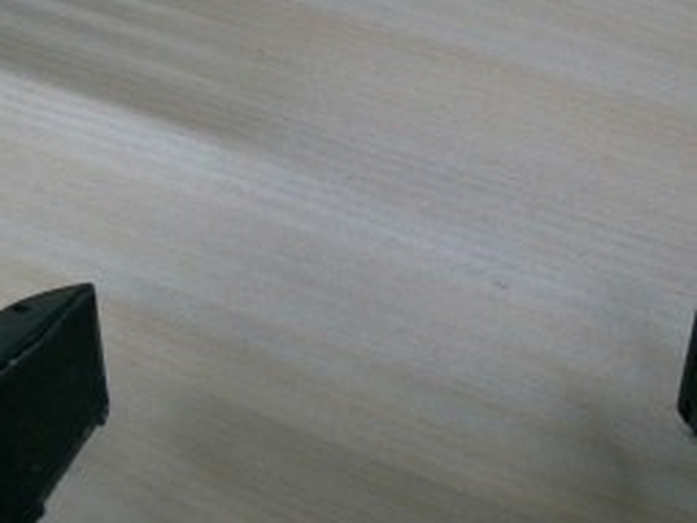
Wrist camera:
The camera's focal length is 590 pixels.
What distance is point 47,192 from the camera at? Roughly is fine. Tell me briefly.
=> The z-distance from the camera to point 47,192 is 5 in.
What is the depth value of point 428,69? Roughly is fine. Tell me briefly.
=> Point 428,69 appears at a camera distance of 5 in.
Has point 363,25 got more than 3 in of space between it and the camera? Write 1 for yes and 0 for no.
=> 1
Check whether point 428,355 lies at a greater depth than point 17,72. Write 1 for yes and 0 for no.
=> 0
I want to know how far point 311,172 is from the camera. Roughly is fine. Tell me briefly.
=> Seen from the camera, point 311,172 lies at a depth of 5 in.
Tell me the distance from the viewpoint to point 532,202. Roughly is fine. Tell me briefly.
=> The camera is separated from point 532,202 by 5 in.
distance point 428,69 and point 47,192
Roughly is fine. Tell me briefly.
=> Measured in 3D, the distance from point 428,69 to point 47,192 is 3 in.
